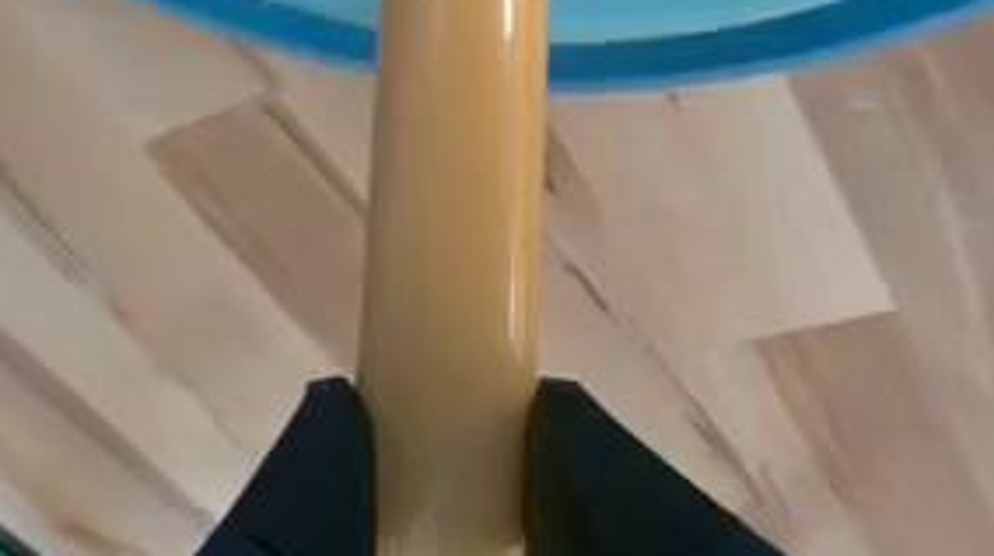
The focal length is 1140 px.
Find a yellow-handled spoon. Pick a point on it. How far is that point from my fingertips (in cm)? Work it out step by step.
Where the fingertips would meet: pixel (453, 437), depth ~ 10.9 cm
Yellow-handled spoon: pixel (453, 243), depth ~ 9.5 cm
Ahead = object depth - fingertip depth = 9.5 - 10.9 = -1.4 cm
Right of the fingertips ~ -0.1 cm
Down from the fingertips ~ -1.9 cm
Straight-line distance = sqrt(ahead**2 + right**2 + down**2) = sqrt((-1.4)**2 + (-0.1)**2 + (-1.9)**2) = 2.4 cm
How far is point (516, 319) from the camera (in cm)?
9.7
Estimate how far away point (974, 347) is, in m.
0.24
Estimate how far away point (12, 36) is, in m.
0.24
